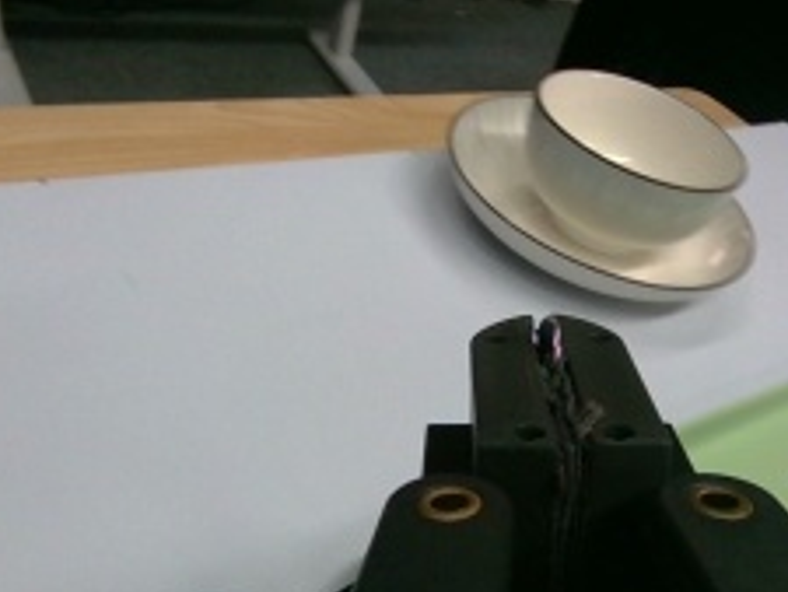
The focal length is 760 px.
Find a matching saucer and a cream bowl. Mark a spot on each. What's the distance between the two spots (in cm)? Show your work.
Matching saucer: at (621, 278), depth ≈ 35.9 cm
Cream bowl: at (625, 208), depth ≈ 36.3 cm
Difference across the image ≈ 3.4 cm
Depth difference = 36.3 - 35.9 = 0.4 cm
Distance = sqrt(difference across the image^2 + depth difference^2) = sqrt(3.4^2 + 0.4^2) = 3.4 cm
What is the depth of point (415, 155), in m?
0.447
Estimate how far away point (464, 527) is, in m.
0.070
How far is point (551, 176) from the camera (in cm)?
37.9
